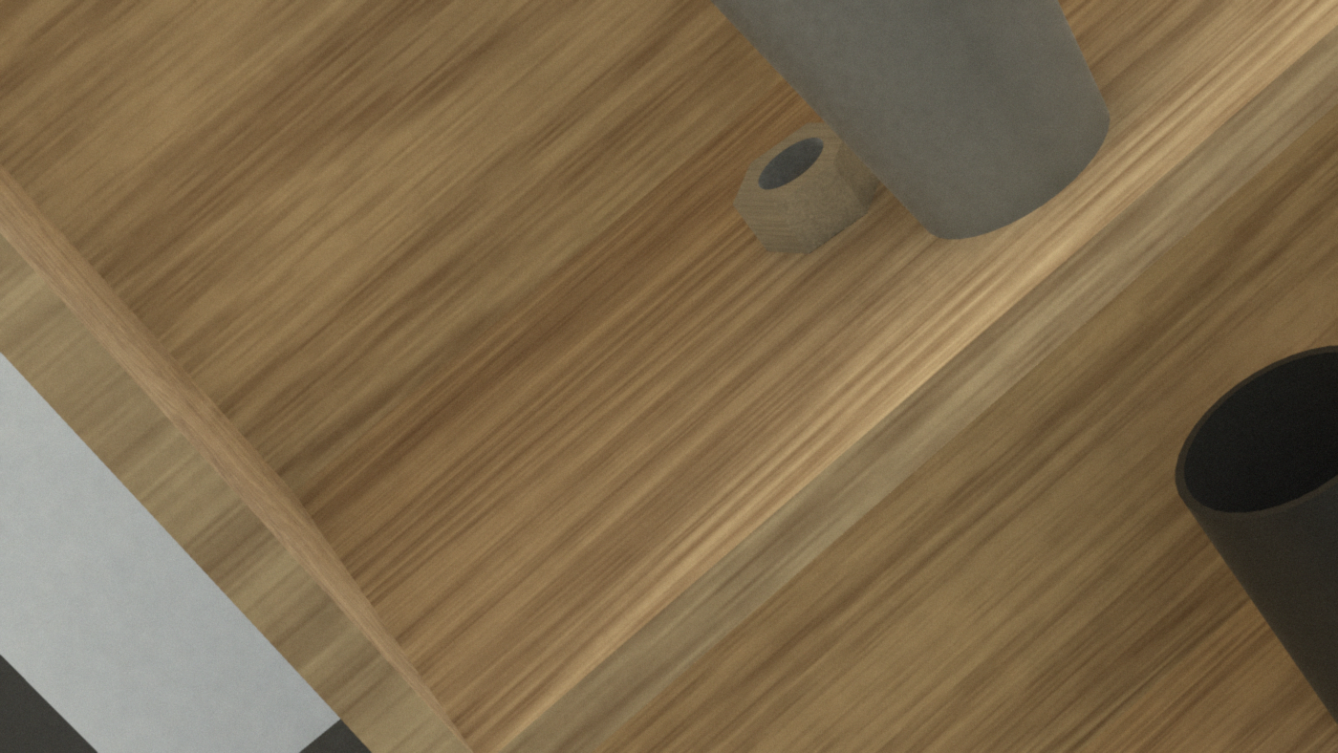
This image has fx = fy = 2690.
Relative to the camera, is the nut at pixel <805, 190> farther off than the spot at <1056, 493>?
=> no
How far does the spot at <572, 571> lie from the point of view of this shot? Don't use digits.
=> six hundred forty millimetres
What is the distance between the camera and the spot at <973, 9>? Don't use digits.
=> six hundred ten millimetres
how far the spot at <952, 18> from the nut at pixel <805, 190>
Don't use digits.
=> eighty-nine millimetres
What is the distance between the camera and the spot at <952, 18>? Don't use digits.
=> six hundred nine millimetres
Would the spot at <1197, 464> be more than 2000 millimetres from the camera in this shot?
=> no
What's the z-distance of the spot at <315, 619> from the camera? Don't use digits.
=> five hundred seventy-three millimetres
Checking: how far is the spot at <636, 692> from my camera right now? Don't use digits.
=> six hundred five millimetres
